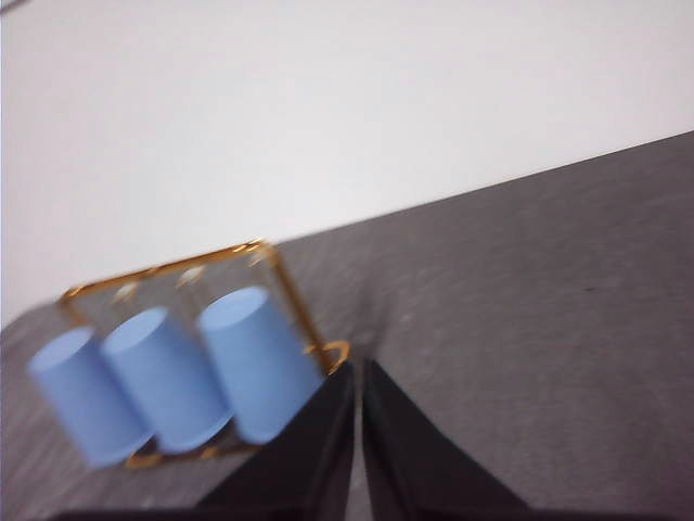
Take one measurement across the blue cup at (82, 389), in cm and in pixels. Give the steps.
Actual size ≈ 12.4 cm
Edges: (54, 339), (123, 459)
Size in the image = sqrt((123 - 54)^2 + (459 - 339)^2) = 138 px
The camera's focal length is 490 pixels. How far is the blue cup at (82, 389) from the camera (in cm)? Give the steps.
Distance from the camera = focal length * actual size / size in the image = 490 * 12.4 / 138 = 44.0 cm
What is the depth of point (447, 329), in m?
0.501
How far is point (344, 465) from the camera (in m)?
0.102
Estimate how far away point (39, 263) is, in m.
0.975
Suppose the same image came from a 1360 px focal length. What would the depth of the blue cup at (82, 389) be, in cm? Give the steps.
Distance from the camera = focal length * actual size / size in the image = 1360 * 12.4 / 138 = 122.2 cm
